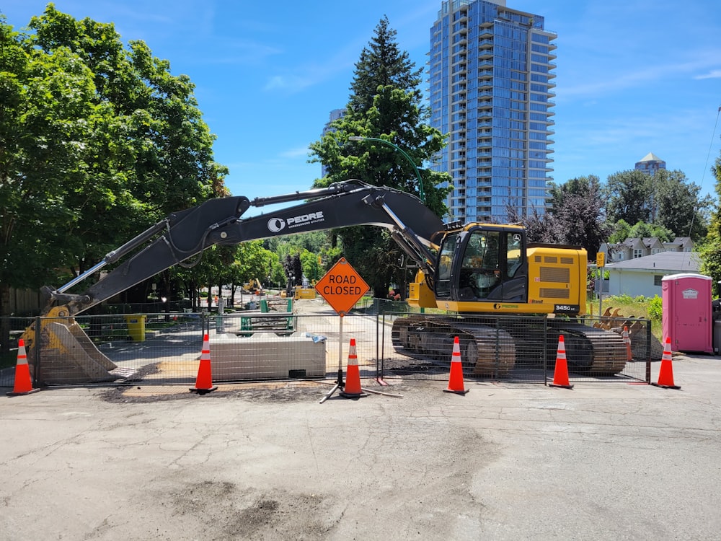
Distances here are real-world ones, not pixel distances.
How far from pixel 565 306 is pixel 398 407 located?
20.7 feet

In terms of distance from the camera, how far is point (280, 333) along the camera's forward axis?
43.6 feet

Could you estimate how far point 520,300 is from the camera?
11680mm

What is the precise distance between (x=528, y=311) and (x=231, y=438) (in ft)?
26.2

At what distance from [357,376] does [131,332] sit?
6351mm

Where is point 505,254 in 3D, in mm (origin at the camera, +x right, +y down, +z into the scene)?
(3473, -388, 11539)

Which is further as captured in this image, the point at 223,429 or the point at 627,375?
the point at 627,375

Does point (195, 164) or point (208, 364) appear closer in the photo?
point (208, 364)

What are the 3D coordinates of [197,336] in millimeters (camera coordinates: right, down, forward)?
(-4184, 1698, 12422)

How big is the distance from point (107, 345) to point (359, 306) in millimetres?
29797

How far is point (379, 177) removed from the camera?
32.9 m

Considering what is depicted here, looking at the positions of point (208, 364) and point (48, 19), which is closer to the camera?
point (208, 364)

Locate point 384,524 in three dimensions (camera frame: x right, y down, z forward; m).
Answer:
(0.21, 2.19, 4.17)

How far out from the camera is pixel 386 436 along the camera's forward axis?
6.52 m

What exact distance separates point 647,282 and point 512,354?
36.8 meters

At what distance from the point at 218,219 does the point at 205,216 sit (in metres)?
0.30

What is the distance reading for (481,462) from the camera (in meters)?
5.58

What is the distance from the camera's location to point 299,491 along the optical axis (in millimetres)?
4805

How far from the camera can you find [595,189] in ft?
149

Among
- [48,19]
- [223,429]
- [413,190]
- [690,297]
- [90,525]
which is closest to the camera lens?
[90,525]

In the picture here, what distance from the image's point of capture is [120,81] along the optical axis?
789 inches

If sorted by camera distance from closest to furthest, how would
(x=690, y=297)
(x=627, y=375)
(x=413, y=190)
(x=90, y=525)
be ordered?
(x=90, y=525) < (x=627, y=375) < (x=690, y=297) < (x=413, y=190)

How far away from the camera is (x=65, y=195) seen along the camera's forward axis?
1545 centimetres
